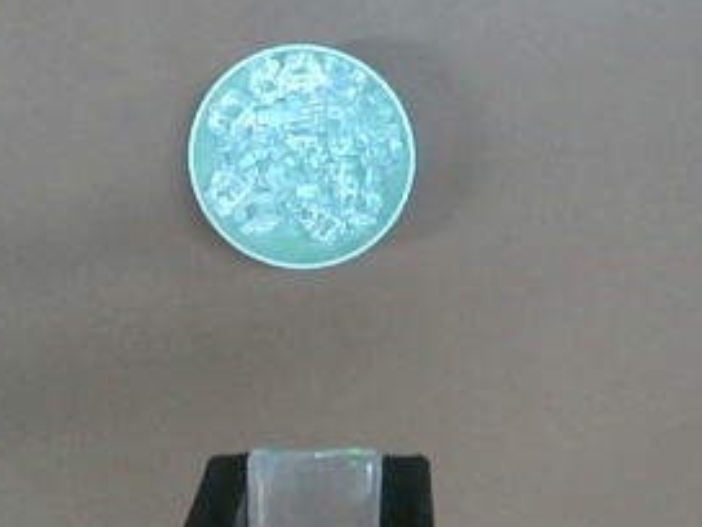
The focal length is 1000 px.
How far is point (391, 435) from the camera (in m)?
0.67
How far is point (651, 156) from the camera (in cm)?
64.5
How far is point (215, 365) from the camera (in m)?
0.66
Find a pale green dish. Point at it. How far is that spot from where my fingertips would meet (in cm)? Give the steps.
Where the fingertips would meet: pixel (316, 510), depth: about 16.4 cm
Pale green dish: pixel (391, 202), depth: about 60.4 cm
Forward = object depth - fingertip depth = 60.4 - 16.4 = 44.0 cm
Right of the fingertips: about 1.6 cm
Down from the fingertips: about -2.6 cm
Total distance = sqrt(forward^2 + right^2 + down^2) = sqrt(44.0^2 + 1.6^2 + (-2.6)^2) = 44.1 cm
